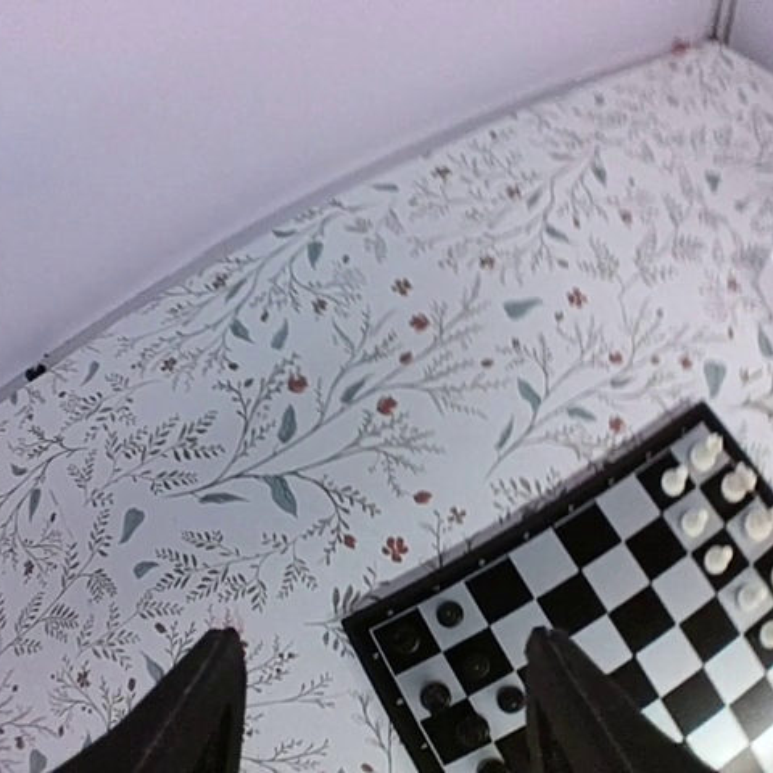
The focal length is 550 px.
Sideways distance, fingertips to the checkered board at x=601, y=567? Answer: 0.130 metres to the right
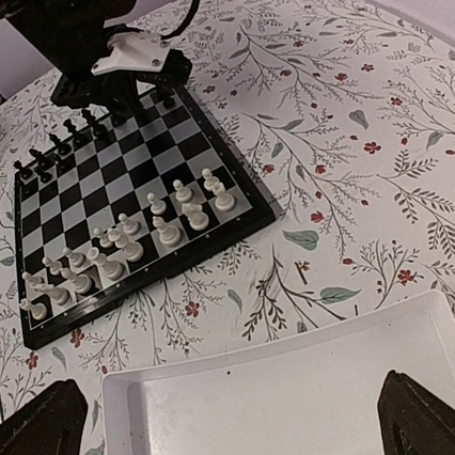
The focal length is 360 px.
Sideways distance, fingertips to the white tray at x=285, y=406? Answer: 0.044 metres to the right
